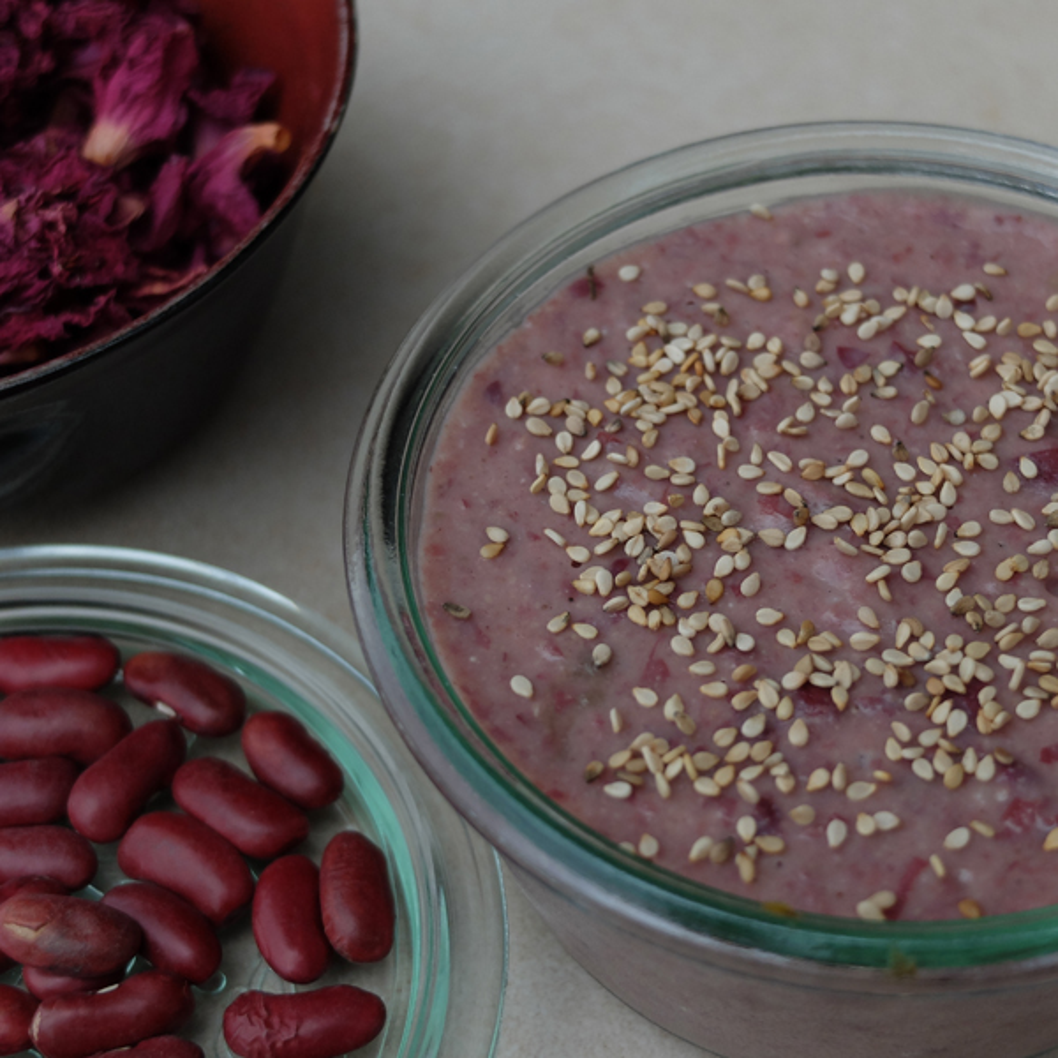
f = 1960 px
Question: How far is the red kidney bean near (187,863) located from the dried purple flower near (143,92)? A rough figure will do.
Answer: About 4 in.

Question: the depth at the dried purple flower near (143,92)? A rough figure will do.
Answer: About 10 in.

Question: Need depth of the spot at pixel (221,797) from the camera. A rough figure will do.
Answer: About 9 in.

Question: please estimate depth for the red kidney bean near (187,863)
A rough figure will do.
Answer: About 9 in.

Question: What is the distance between the spot at pixel (663,124) and the spot at pixel (879,260), measured point to point? A rough figure will do.
Answer: About 3 in.

Question: Who is nearer to the camera, the spot at pixel (879,260) or the spot at pixel (663,124)?
Answer: The spot at pixel (879,260).

Question: Give the depth of the spot at pixel (263,570) relative to the camera. A rough figure will do.
Answer: About 11 in.

